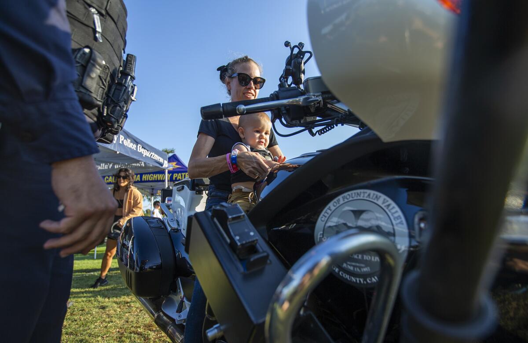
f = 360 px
Q1. How about the woman in black t-shirt at 229,136, does it exceed 57 centimetres across? (yes/no)
A1. No

Q2. how big is the woman's sunglasses at 248,79 lengthwise
(Unit: centimetres) No need to be exact. Don't use digits.
A2. Thirteen centimetres

